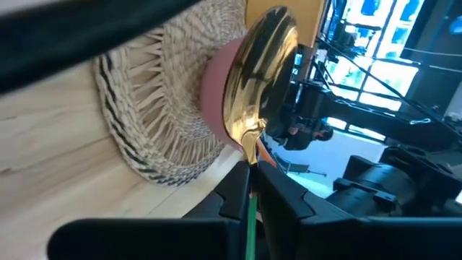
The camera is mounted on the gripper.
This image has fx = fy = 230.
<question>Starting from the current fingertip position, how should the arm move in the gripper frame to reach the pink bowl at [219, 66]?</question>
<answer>Left 3 centimetres, up 4 centimetres, forward 17 centimetres</answer>
